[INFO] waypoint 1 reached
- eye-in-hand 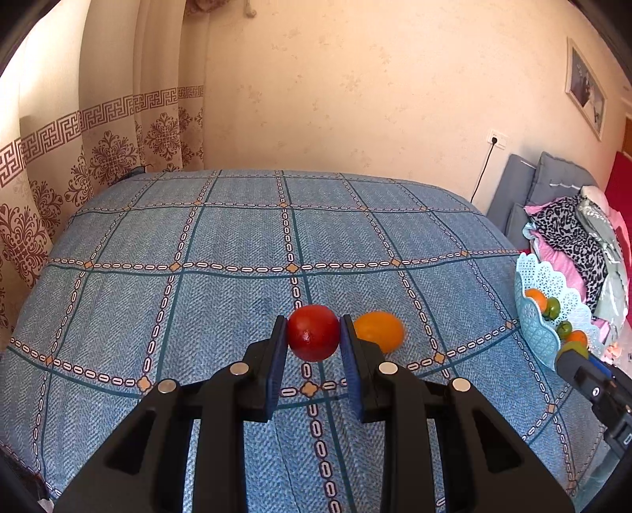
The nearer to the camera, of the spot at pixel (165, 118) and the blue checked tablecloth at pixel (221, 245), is the blue checked tablecloth at pixel (221, 245).
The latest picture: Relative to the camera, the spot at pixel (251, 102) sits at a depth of 83.3 cm.
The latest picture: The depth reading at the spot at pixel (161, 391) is 6.1 cm.
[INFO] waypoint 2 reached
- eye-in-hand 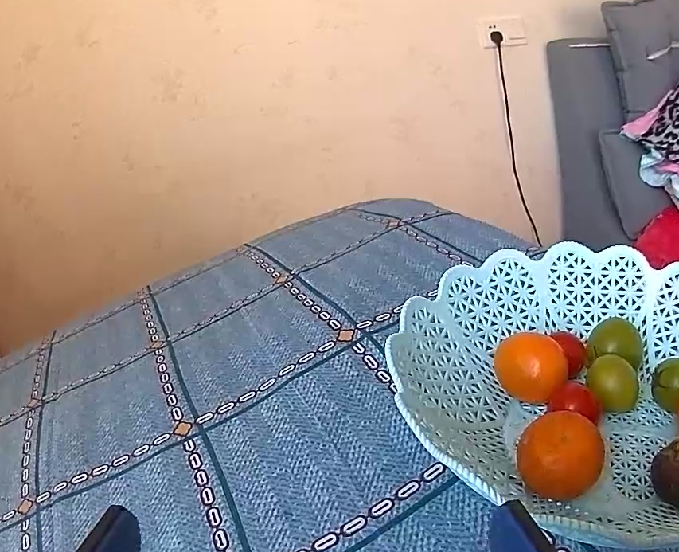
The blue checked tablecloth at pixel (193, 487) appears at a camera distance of 24.9 cm.
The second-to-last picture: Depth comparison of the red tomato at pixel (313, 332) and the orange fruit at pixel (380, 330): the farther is the orange fruit.
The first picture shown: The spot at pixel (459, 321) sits 22.8 cm from the camera.
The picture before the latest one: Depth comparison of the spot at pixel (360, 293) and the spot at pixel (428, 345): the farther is the spot at pixel (360, 293).
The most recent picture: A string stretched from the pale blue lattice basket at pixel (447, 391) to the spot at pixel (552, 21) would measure 151.6 cm.
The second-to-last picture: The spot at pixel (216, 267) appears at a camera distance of 23.5 cm.
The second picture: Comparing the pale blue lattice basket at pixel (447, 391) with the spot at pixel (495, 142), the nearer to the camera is the pale blue lattice basket at pixel (447, 391).
